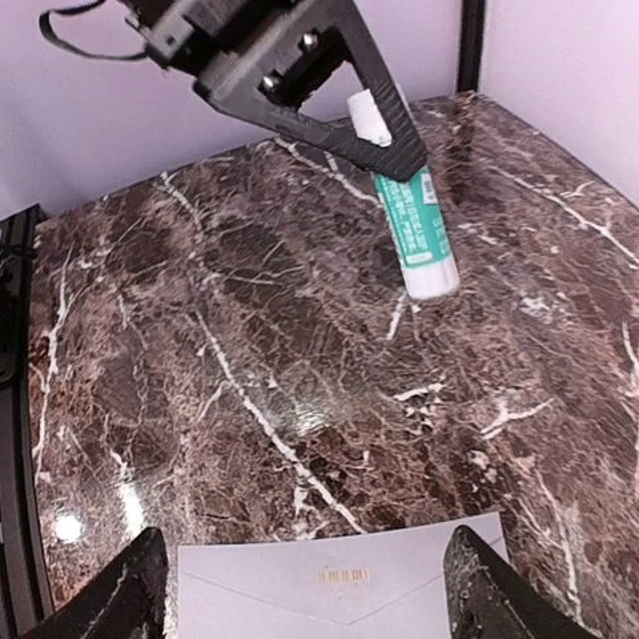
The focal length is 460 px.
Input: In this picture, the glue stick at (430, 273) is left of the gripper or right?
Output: right
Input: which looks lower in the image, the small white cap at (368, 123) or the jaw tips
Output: the jaw tips
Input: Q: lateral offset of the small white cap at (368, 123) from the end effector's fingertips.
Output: right by 24 millimeters
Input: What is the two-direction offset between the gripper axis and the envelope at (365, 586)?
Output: right by 38 millimeters, down by 173 millimeters
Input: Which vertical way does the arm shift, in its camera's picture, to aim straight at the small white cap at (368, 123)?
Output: up
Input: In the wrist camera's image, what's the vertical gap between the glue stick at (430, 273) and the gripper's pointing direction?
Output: up by 25 millimeters
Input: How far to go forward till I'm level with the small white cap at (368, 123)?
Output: 122 millimeters
